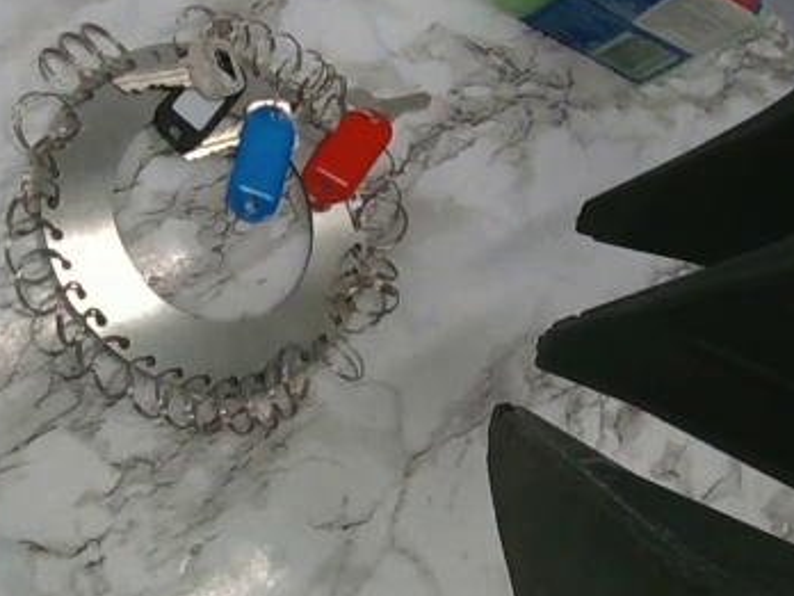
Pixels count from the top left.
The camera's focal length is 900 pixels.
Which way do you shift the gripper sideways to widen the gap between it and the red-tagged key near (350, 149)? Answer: left
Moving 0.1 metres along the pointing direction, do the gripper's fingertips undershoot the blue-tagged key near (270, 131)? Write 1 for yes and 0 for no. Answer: 1
